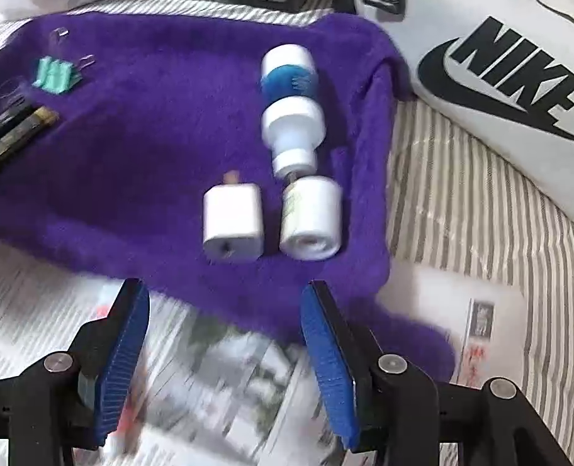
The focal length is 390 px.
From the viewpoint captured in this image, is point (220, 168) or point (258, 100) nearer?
point (220, 168)

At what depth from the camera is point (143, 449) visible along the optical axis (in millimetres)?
150

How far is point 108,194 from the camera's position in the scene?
0.216 meters

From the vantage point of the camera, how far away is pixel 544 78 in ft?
0.608

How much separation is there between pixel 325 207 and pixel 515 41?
16.0 centimetres

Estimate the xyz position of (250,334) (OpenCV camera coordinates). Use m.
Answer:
(-0.017, 0.050, 0.184)

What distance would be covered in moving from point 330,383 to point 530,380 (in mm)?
159

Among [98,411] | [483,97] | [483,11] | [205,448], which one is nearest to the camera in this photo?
[98,411]

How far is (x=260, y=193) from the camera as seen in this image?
0.725 ft

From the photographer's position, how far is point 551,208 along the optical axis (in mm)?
237

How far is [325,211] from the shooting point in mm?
186

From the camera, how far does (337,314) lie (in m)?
0.101

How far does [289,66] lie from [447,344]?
7.31 inches

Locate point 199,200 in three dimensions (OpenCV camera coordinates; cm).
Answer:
(-5.0, -1.8, 21.7)

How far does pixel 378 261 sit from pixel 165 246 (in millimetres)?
110

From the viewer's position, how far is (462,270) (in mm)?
208

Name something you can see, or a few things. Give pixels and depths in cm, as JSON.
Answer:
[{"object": "white cap", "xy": [311, 221], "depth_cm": 18.2}, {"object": "Nike bag", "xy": [534, 59], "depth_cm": 18.4}, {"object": "blue-and-white bottle", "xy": [291, 106], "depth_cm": 21.2}, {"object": "teal binder clip", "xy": [56, 76], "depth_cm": 25.8}, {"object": "white charger plug", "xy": [234, 224], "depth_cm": 18.0}, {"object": "purple towel", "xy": [153, 139], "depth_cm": 23.9}]

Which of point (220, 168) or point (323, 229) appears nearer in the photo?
point (323, 229)
